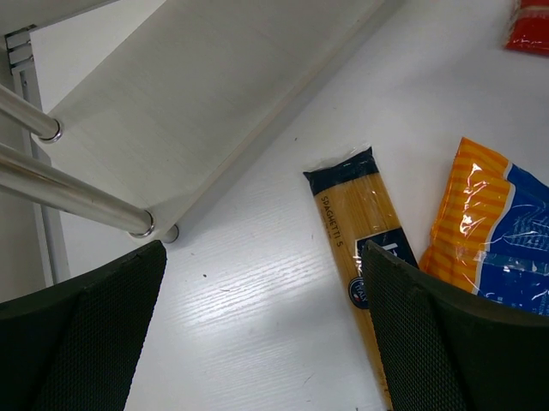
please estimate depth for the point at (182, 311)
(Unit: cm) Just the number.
38.1

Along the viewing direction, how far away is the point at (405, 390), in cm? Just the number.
9.5

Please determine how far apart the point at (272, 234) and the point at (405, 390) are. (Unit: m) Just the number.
0.299

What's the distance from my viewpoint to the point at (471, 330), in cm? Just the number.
6.3

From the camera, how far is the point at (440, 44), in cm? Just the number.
42.8

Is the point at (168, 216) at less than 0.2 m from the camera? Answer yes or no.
no

